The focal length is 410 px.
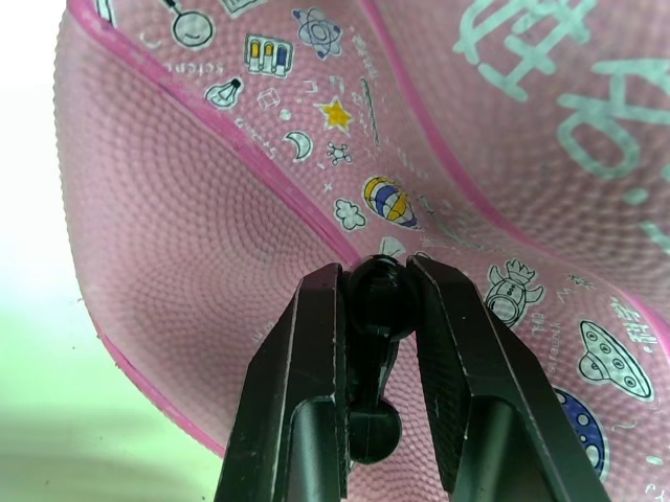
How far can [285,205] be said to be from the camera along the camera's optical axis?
0.106m

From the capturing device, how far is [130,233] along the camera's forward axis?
0.293ft

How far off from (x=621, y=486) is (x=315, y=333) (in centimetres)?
7.5

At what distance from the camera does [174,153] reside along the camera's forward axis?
85mm

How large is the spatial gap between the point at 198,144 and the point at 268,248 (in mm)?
32

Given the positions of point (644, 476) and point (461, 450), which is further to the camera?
point (644, 476)

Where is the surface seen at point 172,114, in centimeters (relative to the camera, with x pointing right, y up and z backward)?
(-3.3, 2.7, -8.2)

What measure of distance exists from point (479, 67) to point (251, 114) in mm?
52

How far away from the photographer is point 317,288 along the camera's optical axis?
0.085 m

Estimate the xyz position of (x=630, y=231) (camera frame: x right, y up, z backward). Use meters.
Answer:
(0.047, 0.003, -0.064)

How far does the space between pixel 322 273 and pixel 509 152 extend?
0.046 metres

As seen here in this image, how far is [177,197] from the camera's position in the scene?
0.090 metres

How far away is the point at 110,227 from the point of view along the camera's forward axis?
0.088 metres

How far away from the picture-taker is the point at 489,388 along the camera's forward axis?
6.0 cm

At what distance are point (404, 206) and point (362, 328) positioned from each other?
3.6 centimetres

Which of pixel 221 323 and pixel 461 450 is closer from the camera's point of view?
pixel 461 450

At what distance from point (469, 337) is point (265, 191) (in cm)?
6.0

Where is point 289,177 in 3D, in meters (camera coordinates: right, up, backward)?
(-0.012, 0.018, -0.104)

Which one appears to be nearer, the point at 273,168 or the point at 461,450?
the point at 461,450

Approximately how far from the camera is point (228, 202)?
0.097 meters

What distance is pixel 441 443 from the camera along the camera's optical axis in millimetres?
72
